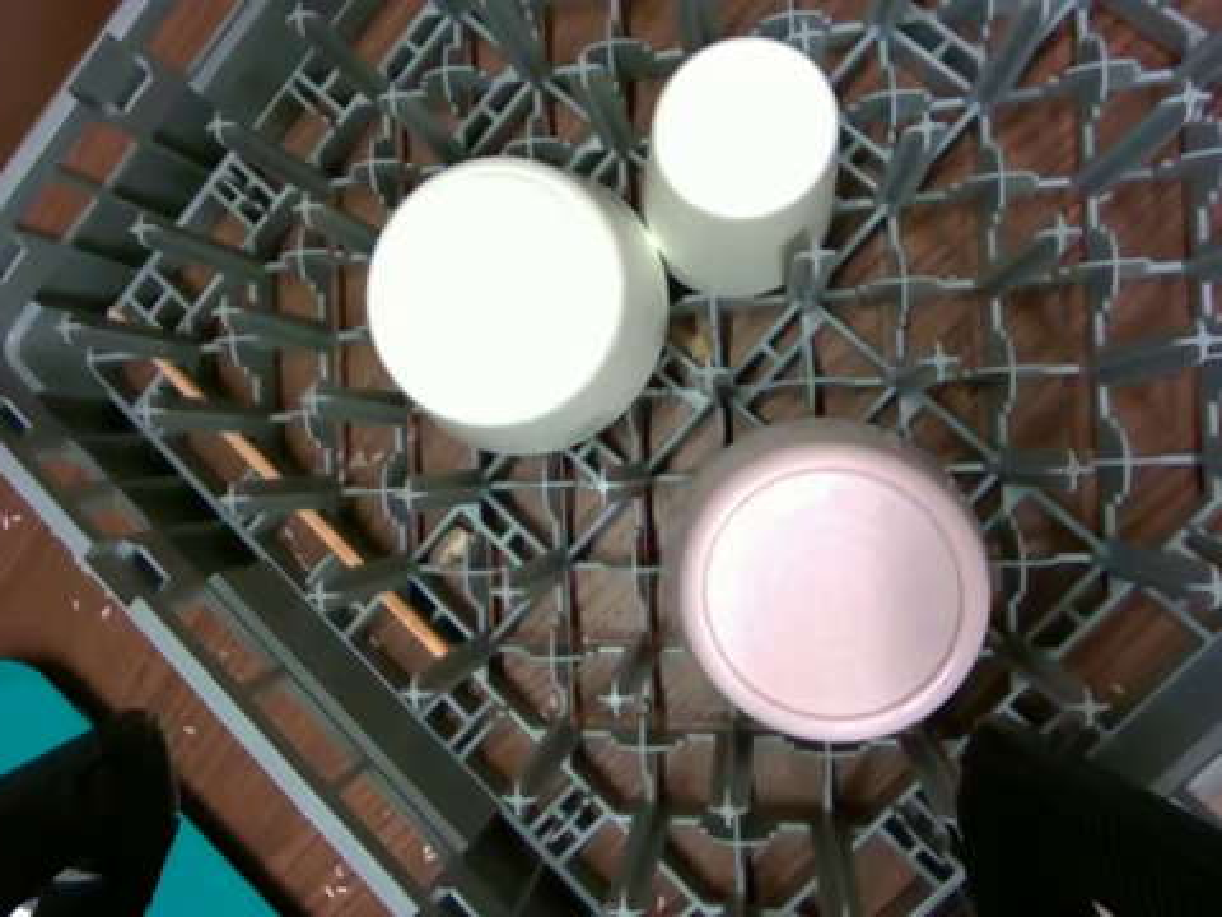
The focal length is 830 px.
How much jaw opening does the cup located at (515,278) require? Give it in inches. 4.5
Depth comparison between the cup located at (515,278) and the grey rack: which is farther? grey rack
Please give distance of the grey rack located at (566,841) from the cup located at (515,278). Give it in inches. 10.0
